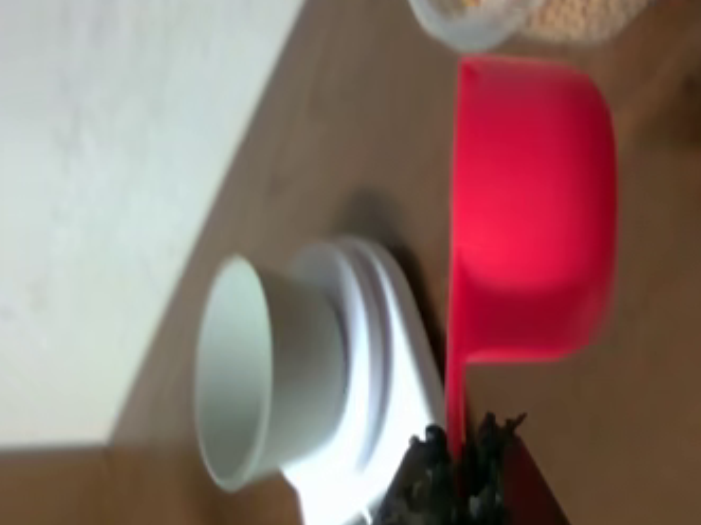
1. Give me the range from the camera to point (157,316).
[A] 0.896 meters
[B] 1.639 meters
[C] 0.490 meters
[A] 0.896 meters
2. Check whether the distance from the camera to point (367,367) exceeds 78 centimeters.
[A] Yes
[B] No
[B] No
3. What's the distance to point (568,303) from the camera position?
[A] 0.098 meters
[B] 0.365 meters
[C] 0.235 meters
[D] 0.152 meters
[A] 0.098 meters
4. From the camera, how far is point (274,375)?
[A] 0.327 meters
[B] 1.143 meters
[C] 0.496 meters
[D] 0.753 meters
[A] 0.327 meters
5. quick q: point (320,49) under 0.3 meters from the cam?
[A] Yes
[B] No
[B] No
